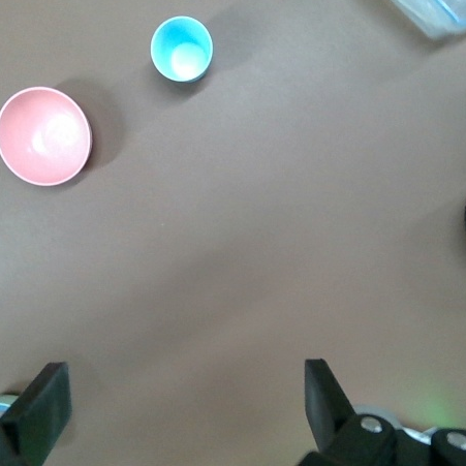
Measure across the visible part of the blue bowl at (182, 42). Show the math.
Real size: about 8.4 cm
Edge pixels: (181, 17), (181, 81)
Size in pixels = 81 - 17 = 64 px
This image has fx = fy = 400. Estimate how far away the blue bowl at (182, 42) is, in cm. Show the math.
Distance from the camera = focal length * real size / size in pixels = 400 * 8.4 / 64 = 52.5 cm
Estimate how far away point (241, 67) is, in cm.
56.8
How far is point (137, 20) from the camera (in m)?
0.56
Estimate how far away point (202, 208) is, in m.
0.61
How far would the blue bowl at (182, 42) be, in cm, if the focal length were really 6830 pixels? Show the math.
Distance from the camera = focal length * real size / size in pixels = 6830 * 8.4 / 64 = 896.4 cm
